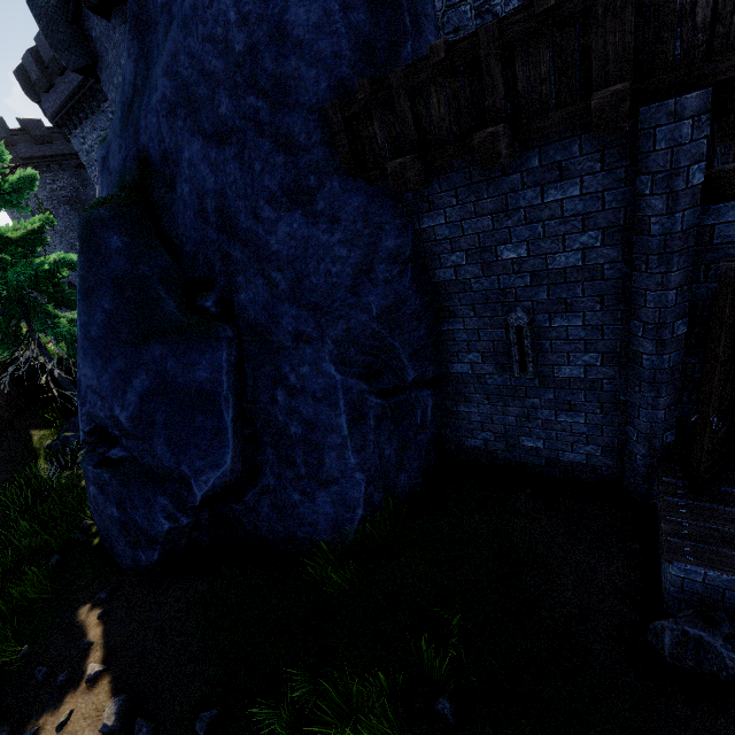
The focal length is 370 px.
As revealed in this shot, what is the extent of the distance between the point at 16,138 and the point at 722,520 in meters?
47.7

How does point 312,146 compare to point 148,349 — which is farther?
point 148,349

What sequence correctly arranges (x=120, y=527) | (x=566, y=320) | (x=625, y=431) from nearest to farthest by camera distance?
(x=566, y=320) → (x=625, y=431) → (x=120, y=527)

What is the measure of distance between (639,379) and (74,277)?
157 feet

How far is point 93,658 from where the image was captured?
531 centimetres

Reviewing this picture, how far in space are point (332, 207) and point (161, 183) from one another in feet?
11.7

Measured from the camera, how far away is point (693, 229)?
138 inches

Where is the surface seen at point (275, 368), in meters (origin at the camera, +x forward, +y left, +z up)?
(5.60, 1.41, -0.01)

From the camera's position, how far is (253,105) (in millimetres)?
5094

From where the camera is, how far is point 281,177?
5.15m

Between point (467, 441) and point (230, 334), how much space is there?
14.3ft

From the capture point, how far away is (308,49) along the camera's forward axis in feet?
15.9

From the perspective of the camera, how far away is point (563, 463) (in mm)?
5664

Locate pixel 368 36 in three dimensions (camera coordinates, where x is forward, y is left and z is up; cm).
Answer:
(478, -1, 431)

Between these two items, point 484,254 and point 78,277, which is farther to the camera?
point 78,277

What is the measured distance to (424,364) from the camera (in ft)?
18.8

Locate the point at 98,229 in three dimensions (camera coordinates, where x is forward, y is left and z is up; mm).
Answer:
(6059, 4440, 2281)

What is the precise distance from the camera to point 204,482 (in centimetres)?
567

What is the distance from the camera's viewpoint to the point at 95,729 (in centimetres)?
446

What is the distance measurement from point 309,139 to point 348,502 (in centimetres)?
524

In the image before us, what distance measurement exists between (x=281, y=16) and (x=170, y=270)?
388 cm

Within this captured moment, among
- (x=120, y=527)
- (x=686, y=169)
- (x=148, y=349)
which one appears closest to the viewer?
(x=686, y=169)

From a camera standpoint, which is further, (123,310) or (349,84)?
(123,310)
